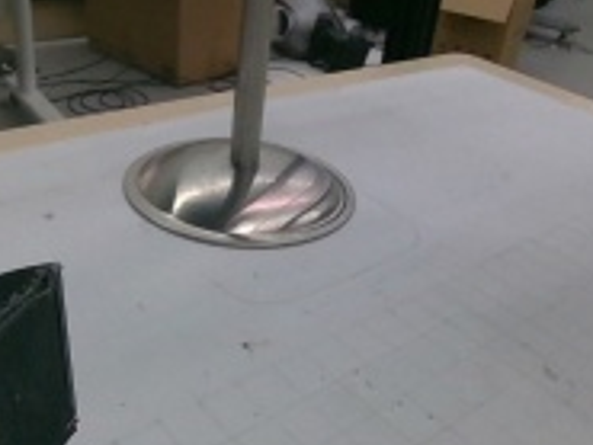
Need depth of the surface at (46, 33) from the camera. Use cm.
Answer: 254.0 cm
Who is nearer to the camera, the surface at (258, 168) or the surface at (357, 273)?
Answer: the surface at (357, 273)
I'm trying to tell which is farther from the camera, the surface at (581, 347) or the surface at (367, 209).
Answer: the surface at (367, 209)
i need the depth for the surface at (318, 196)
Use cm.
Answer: 45.4 cm
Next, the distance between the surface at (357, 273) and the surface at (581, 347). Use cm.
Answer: 12.3 cm
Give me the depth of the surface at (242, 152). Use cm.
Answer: 44.3 cm
